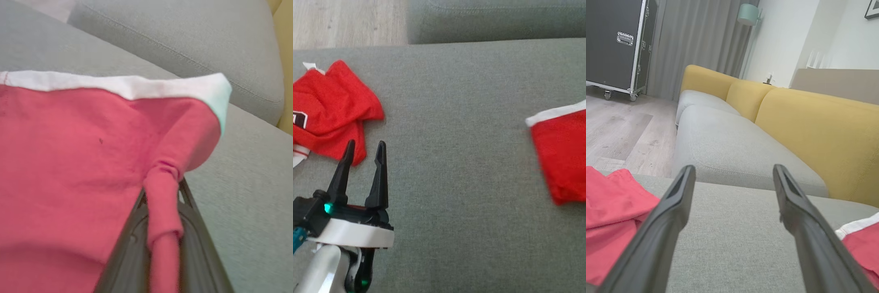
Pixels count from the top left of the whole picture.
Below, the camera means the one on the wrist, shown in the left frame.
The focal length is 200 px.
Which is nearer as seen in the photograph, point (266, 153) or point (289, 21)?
point (266, 153)

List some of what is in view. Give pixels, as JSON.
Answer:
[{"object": "red cloth", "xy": [64, 170]}]

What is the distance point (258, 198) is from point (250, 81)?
33.6cm

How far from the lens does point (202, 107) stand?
3.79 inches

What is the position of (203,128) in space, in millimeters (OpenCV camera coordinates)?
(27, -8, 94)

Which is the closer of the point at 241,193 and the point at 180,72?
the point at 241,193

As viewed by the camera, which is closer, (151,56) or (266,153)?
(266,153)

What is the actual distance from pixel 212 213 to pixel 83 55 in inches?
9.32

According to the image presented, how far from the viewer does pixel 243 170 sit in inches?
8.41

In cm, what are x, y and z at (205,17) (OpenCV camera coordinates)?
(15.3, -33.4, 53.0)

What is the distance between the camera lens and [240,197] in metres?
0.189

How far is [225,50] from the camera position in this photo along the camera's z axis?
463 mm

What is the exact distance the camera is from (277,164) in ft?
0.800

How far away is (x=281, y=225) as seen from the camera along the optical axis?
183mm

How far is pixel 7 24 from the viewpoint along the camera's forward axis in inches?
10.23

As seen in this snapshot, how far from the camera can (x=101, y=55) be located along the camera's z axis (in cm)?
27.7

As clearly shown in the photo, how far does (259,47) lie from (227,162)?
509 millimetres

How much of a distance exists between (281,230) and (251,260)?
0.054 metres
